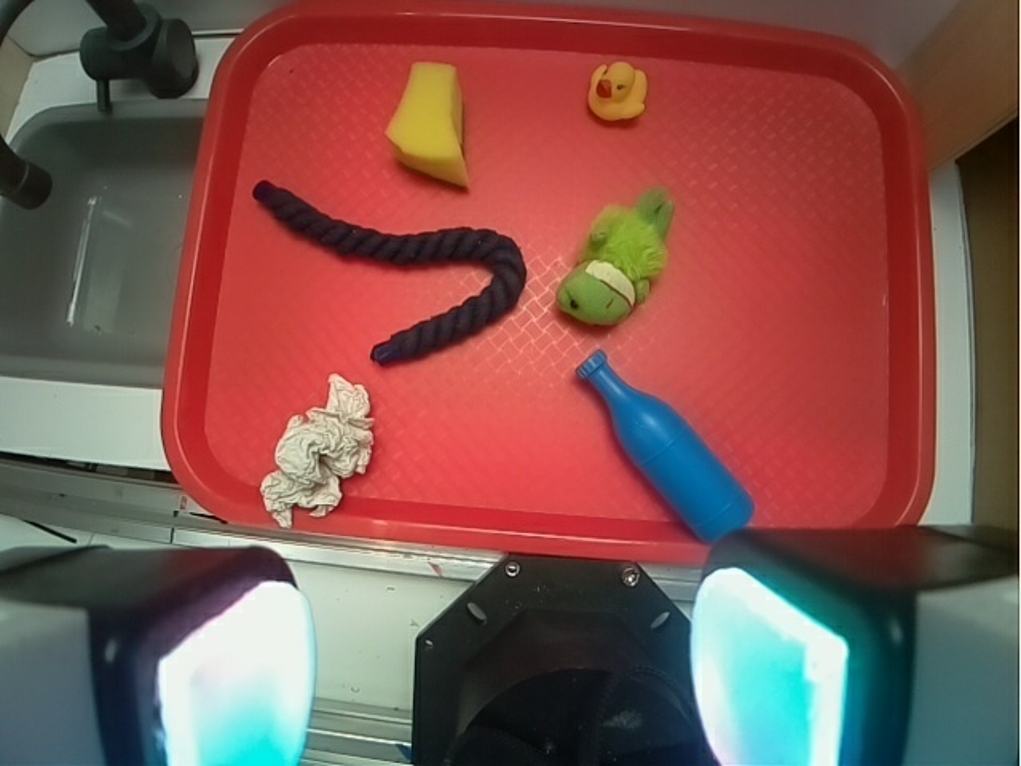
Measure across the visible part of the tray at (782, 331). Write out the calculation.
True size ≈ 44.2 cm
Edge pixels: (182, 257), (932, 305)
Size in the image = sqrt((932 - 182)^2 + (305 - 257)^2) = 752 px
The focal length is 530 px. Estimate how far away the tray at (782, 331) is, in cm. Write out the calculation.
Depth = focal length * true size / size in the image = 530 * 44.2 / 752 = 31.2 cm
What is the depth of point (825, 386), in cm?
29.3
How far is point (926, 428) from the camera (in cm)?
27.4
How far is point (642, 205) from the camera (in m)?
0.29
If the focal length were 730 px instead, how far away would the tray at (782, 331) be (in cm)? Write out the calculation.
Depth = focal length * true size / size in the image = 730 * 44.2 / 752 = 42.9 cm
